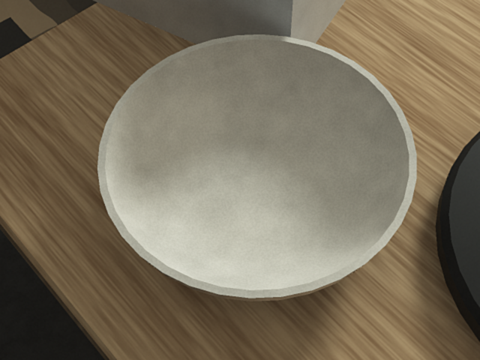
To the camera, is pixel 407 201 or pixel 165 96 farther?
pixel 165 96

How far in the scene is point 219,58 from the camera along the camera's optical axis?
31.2cm

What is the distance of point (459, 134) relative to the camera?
0.320m

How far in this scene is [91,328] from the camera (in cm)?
27.2

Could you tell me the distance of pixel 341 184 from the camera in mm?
300

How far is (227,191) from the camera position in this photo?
0.986 feet

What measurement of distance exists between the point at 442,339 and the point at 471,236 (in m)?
0.042

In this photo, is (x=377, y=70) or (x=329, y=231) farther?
(x=377, y=70)

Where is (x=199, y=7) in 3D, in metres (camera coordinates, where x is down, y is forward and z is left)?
(-0.082, 0.330, 0.020)

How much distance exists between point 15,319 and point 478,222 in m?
0.778

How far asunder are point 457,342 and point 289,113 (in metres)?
0.123

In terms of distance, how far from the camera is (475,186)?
288 millimetres

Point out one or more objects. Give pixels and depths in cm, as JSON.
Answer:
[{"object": "bowl", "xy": [257, 167], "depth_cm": 30.7}]

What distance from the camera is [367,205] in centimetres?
28.6

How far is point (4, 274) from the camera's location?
961 millimetres

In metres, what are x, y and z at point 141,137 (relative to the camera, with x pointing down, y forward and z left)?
(-0.018, 0.300, 0.043)

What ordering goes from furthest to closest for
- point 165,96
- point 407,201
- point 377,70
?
point 377,70, point 165,96, point 407,201

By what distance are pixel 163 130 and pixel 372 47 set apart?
11.9cm
